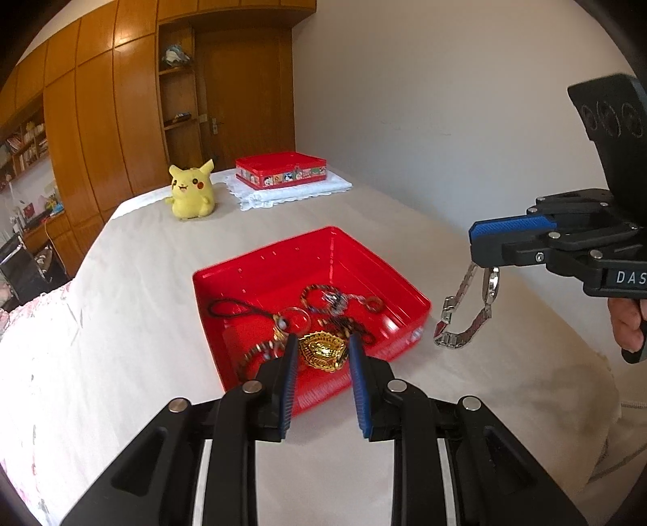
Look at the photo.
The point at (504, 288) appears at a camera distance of 15.4 inches.
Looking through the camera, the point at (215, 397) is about 9.8 inches away.
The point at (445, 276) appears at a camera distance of 16.5 inches.
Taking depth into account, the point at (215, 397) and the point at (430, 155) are 51.5 inches apart.
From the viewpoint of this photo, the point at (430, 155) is 42.4 inches away.
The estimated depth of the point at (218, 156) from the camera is 87.6 inches.
